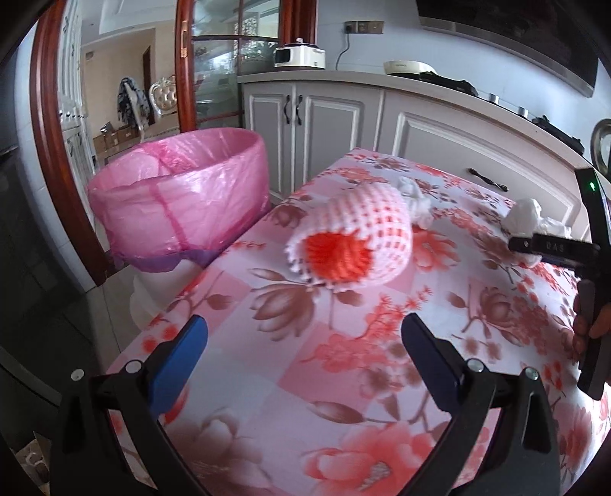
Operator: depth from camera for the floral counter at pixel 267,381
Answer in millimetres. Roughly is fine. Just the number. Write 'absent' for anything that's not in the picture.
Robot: 128
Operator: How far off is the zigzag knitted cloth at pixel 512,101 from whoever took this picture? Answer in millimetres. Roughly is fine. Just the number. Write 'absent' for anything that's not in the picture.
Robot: absent
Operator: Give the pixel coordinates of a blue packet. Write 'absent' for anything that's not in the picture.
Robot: absent
